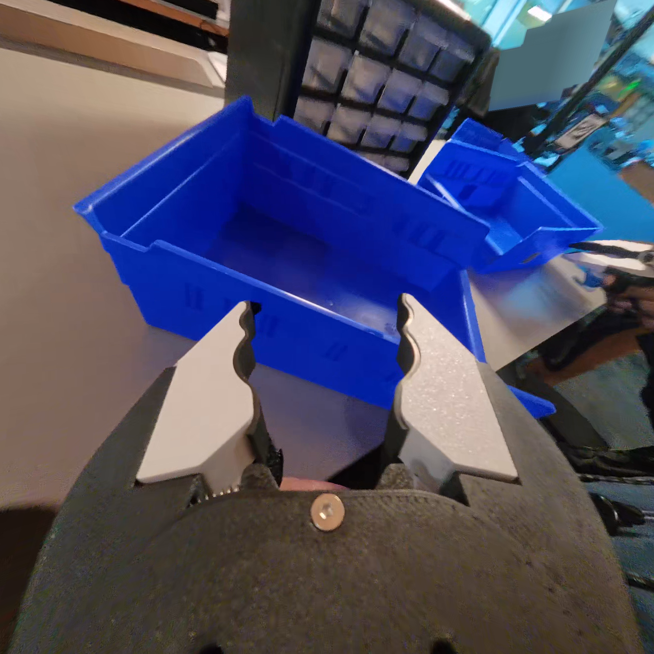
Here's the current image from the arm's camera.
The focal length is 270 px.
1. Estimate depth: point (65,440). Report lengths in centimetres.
15.5 cm.
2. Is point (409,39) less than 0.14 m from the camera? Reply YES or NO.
NO
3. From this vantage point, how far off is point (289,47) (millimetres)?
Around 254 mm.
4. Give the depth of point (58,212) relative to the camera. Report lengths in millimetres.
Around 230 mm.
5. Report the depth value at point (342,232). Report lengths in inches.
Around 12.7 in.
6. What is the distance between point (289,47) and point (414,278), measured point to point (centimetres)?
Around 26.4 cm, point to point.
